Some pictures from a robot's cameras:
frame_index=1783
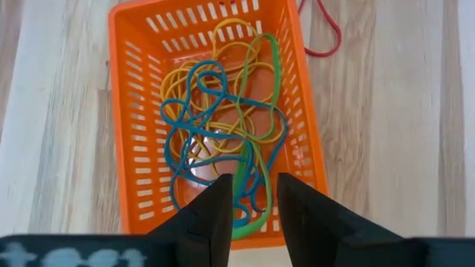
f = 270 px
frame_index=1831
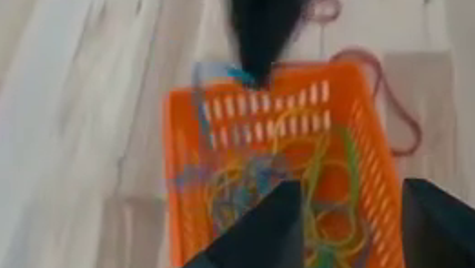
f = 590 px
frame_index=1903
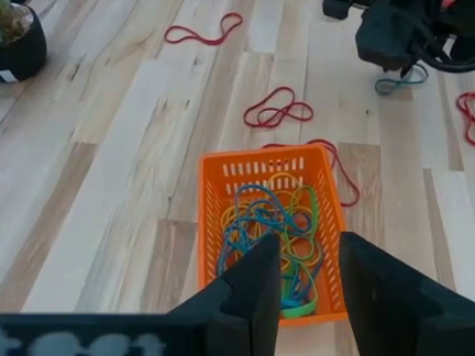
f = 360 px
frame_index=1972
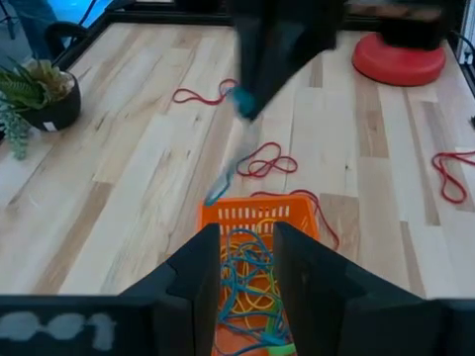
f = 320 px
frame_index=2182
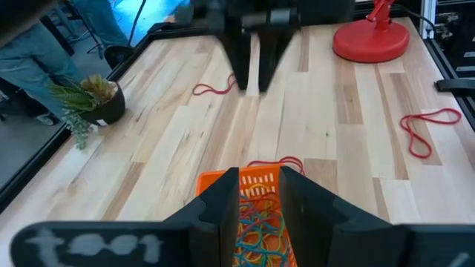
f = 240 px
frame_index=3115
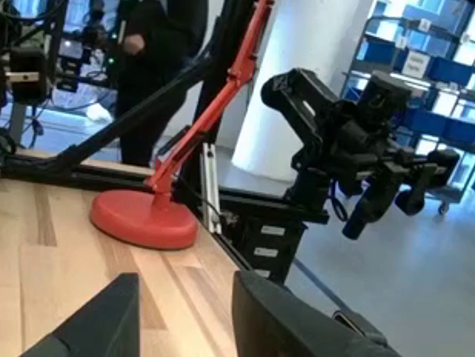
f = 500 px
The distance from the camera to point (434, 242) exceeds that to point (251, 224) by 3.592 m.
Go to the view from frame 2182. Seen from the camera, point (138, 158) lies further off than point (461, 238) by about 0.396 m.
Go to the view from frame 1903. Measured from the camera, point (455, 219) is 0.321 m away.
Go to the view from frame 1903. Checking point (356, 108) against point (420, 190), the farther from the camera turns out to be point (356, 108).
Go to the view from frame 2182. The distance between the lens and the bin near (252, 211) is 0.310 m.
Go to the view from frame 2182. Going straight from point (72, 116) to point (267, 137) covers 0.395 m.
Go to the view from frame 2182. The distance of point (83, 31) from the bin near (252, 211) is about 4.395 m.
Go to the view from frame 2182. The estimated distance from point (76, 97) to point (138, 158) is 0.163 m.
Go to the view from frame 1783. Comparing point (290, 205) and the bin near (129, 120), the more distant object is the bin near (129, 120).
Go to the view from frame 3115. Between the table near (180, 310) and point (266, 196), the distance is 0.488 m.
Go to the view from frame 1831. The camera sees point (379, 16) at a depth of 0.418 m.
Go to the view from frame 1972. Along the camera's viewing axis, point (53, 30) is 0.665 m out.
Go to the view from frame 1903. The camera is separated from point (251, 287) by 0.070 m.
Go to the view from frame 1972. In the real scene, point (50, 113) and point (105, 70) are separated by 0.189 m, point to point.
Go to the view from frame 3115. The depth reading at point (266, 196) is 0.959 m.
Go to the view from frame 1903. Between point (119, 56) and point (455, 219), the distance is 0.462 m.
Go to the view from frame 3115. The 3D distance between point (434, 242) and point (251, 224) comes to 3.956 m.
